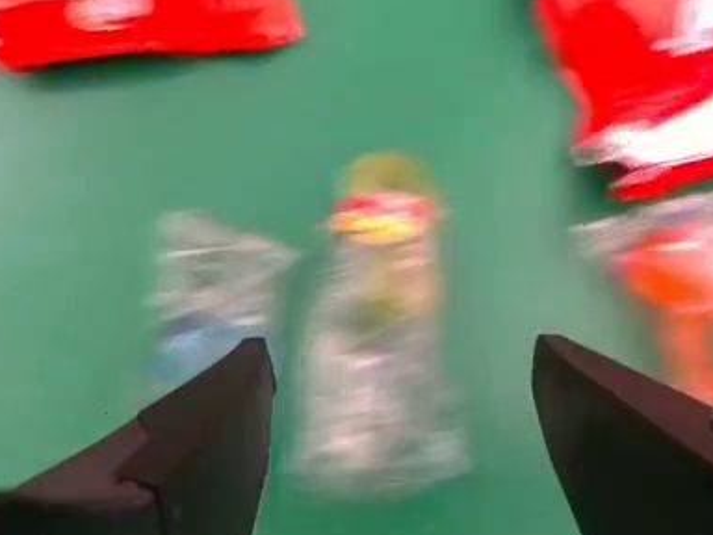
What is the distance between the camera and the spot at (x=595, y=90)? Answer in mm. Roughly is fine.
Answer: 168
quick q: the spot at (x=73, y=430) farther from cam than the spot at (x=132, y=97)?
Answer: No
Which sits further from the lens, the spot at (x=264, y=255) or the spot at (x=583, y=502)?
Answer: spot at (x=264, y=255)
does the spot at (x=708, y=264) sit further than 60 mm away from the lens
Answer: Yes
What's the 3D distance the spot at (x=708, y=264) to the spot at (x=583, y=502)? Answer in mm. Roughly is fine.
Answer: 83
